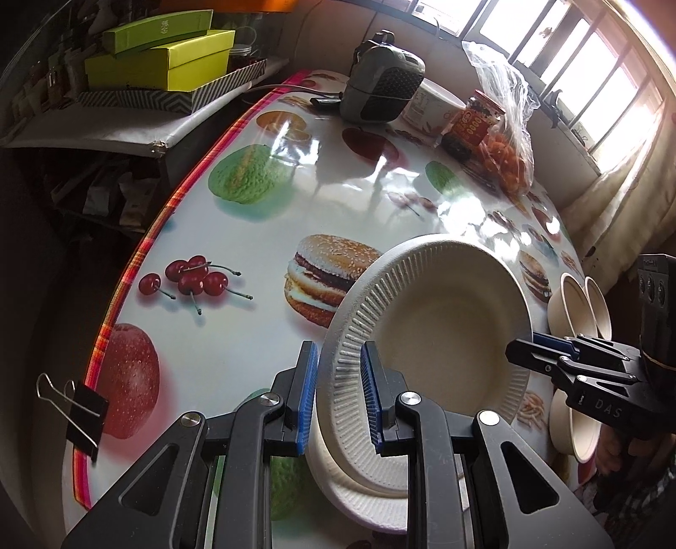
(1) Check whether the distance from the camera to point 337,249 exceeds 500 mm.
Solution: no
(2) What depth would a depth sensor at the camera report for the top plate @ 426,333 (millimetres)? Leave out the unit.
Solution: 151
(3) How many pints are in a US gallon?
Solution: Eight pints
(4) Camera-wise, point 402,188 or point 504,107, which is closer?
Solution: point 402,188
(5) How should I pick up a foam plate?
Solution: Grip it lightly by the rim, since it can dent or crack if squeezed hard.
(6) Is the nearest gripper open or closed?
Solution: It's open, with a clear gap between its two fingers.
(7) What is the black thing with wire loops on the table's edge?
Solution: It's a binder clip.
(8) how much farther is point 235,155 compared to point 244,400
[millimetres] Leave out the unit.
Solution: 88
